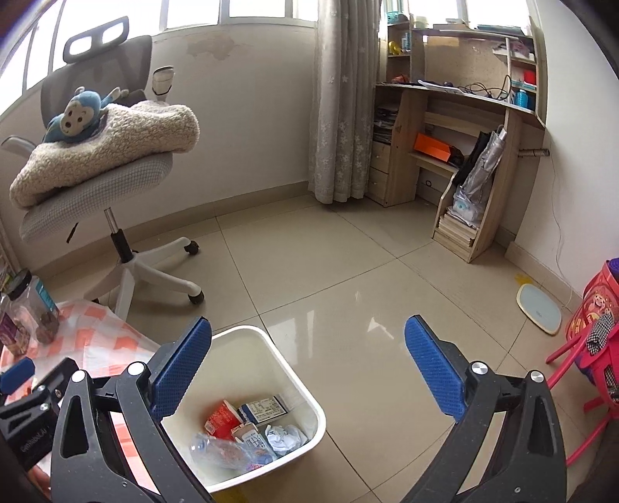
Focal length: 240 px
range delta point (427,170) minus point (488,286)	596 mm.
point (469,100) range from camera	700 mm.
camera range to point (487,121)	799 mm.
